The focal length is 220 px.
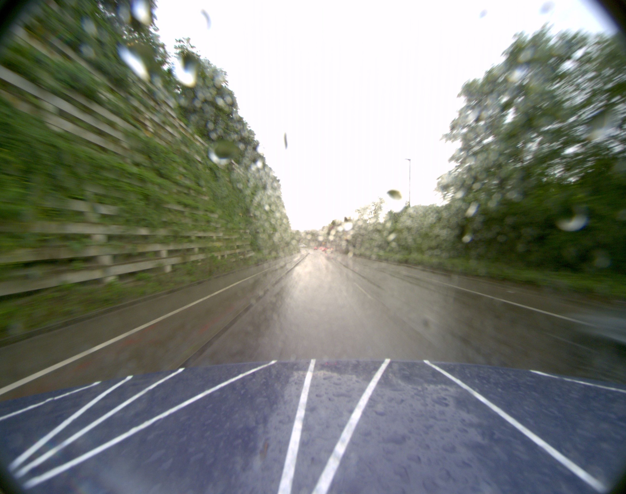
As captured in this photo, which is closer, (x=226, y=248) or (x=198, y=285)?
(x=198, y=285)

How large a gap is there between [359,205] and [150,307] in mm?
37243

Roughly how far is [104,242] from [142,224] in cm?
125

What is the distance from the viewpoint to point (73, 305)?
4.71 meters

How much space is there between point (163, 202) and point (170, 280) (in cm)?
304

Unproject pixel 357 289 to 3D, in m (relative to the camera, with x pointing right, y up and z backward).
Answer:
(1.68, -1.55, -8.55)

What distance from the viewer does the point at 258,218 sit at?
25.1 m

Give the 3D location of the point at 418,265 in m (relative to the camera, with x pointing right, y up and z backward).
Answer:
(6.43, -0.98, -13.55)

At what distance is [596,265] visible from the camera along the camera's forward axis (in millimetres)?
6725

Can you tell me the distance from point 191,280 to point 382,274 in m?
9.49

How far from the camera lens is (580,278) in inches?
261

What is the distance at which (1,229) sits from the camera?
4.12m

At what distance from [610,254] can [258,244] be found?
72.8 ft

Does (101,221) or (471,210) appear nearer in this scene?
(101,221)

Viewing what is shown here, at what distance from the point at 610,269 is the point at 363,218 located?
33.6m

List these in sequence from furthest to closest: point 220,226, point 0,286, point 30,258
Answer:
1. point 220,226
2. point 30,258
3. point 0,286

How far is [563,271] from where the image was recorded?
7.47 m

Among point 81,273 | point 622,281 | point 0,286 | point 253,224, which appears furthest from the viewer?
point 253,224

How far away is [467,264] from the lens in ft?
33.7

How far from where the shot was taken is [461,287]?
8276mm

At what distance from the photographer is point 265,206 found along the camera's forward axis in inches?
1318

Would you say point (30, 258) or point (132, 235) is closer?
point (30, 258)

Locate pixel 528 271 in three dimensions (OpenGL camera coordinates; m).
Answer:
(8.16, -0.83, -8.38)
